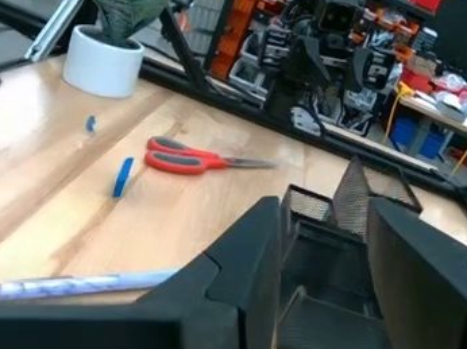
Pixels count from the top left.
Q1. In Hebrew reading order, which of the pen at (x=53, y=286) or the scissors at (x=178, y=159) would be read last?
A1. the pen

Q2. From the wrist camera's view, which side of the pen at (x=53, y=286) faces away from the gripper: left or right?
A2. left

Q3. For 'the gripper does not have the scissors at (x=178, y=159) on its ___ side' to be inaccurate in the camera view, which word goes in the blank, right or left?
A3. left

